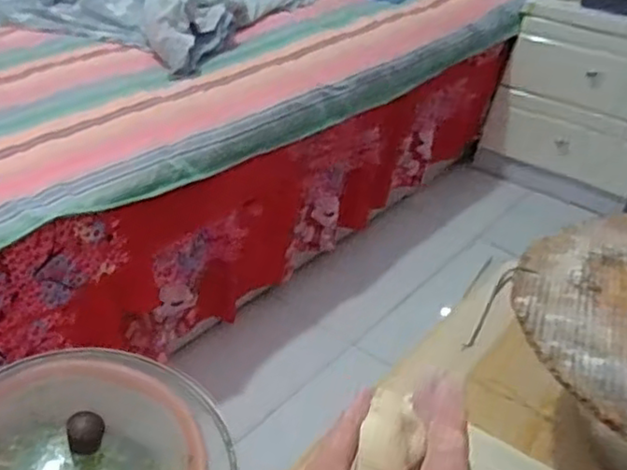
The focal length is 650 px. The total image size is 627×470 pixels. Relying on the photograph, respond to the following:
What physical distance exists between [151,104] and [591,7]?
1360 millimetres

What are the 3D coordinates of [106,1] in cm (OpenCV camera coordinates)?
(-49.6, -54.8, 154.7)

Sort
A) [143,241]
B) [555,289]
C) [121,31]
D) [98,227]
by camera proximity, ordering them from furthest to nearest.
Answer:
[121,31] > [143,241] > [98,227] > [555,289]

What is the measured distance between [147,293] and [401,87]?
845 millimetres

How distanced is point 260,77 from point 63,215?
1.935 ft

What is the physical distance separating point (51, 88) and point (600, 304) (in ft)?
3.37

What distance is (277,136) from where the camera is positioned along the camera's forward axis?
4.208 ft

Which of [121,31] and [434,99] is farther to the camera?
[434,99]

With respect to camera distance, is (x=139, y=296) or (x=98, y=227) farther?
(x=139, y=296)

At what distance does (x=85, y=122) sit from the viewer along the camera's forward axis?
1111 mm

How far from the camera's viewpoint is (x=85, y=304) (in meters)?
1.01

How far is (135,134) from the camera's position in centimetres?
109.7

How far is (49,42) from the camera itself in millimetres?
1385

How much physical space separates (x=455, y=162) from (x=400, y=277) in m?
0.71

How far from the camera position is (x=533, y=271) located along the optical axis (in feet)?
2.00

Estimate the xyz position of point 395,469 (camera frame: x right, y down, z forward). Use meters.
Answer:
(0.034, 0.101, 0.281)

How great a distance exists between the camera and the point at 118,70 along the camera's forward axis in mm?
1305

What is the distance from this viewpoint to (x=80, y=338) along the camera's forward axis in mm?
1027

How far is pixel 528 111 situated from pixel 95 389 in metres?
1.71

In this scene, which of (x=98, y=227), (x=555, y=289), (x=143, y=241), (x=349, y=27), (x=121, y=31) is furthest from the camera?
(x=349, y=27)

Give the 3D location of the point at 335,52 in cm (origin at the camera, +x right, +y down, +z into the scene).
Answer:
(3.2, -40.1, 156.6)

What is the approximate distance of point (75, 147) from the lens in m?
1.04

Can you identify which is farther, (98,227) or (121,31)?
(121,31)
